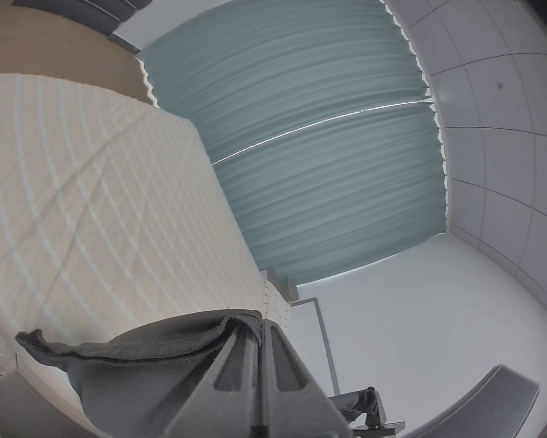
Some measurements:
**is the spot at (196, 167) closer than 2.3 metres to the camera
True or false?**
True.

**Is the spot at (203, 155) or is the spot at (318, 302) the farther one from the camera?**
spot at (318, 302)

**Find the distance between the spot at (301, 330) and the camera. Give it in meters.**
1.45

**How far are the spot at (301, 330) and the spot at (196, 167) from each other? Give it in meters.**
1.64

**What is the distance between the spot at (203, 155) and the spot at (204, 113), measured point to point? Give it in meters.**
0.61

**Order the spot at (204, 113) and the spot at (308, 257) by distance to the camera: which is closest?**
spot at (204, 113)

